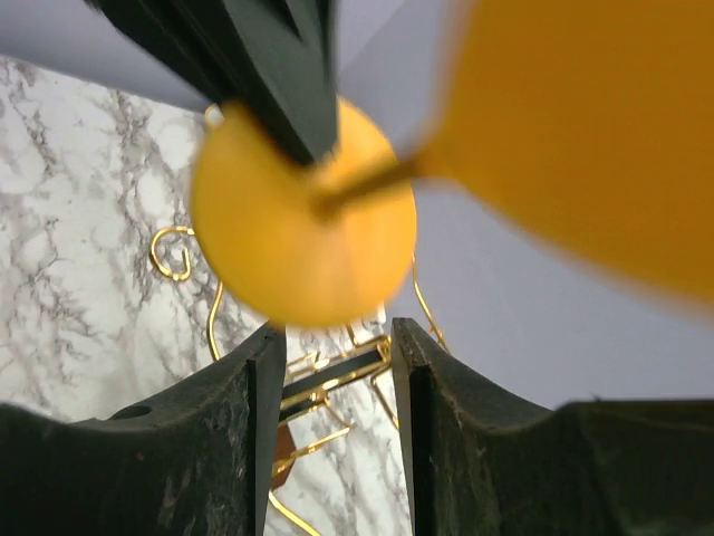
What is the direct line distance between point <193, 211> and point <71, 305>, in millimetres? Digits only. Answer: 449
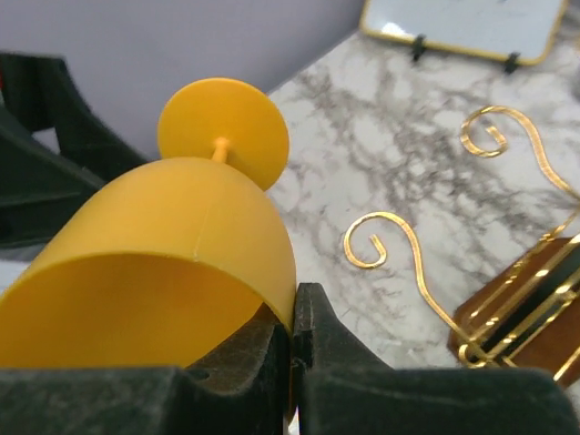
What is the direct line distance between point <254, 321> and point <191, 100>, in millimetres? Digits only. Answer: 165
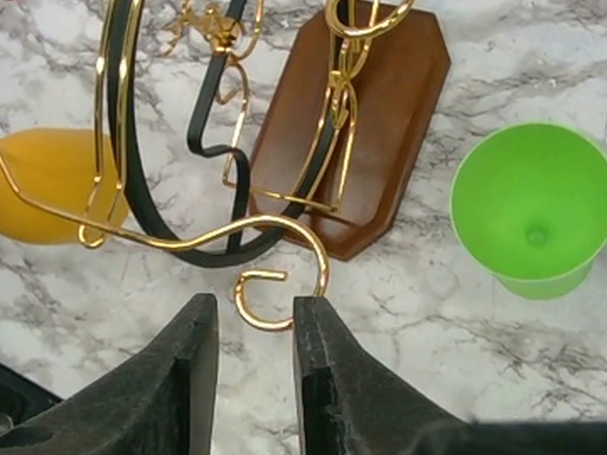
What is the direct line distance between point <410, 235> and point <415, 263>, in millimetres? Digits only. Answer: 23
